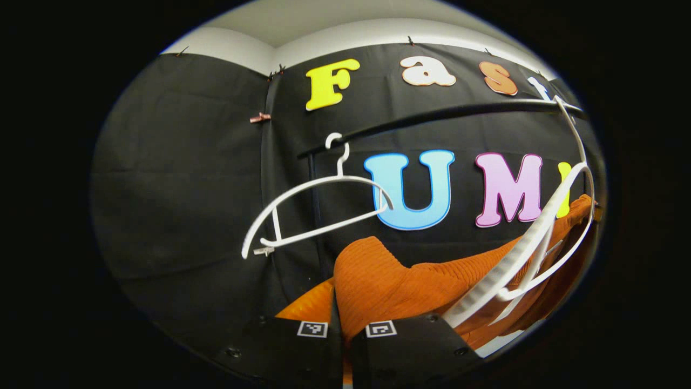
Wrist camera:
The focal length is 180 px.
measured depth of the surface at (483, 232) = 478 mm
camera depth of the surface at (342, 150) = 653 mm
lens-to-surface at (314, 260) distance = 720 mm
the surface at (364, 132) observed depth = 253 mm
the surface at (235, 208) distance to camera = 589 mm
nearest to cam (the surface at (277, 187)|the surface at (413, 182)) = the surface at (413, 182)
